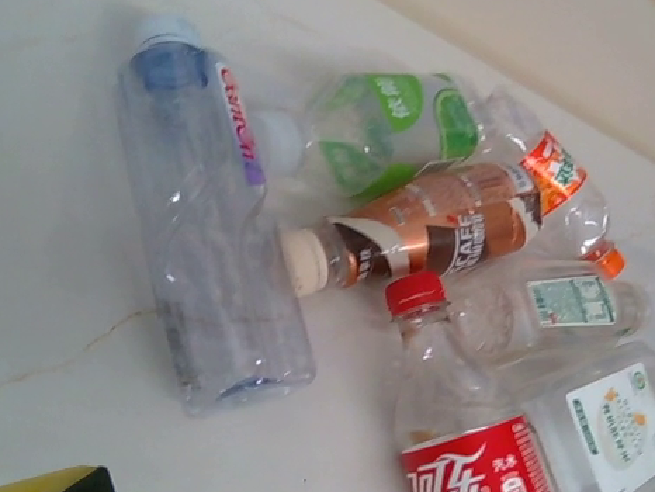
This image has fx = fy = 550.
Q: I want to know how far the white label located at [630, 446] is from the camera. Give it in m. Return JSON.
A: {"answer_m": 0.307}
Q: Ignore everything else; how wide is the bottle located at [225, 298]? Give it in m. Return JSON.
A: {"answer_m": 0.053}
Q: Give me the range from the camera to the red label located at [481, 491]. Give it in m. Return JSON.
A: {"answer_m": 0.233}
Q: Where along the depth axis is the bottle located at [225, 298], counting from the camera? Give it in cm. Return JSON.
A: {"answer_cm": 21.3}
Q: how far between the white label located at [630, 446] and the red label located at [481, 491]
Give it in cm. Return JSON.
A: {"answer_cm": 12.2}
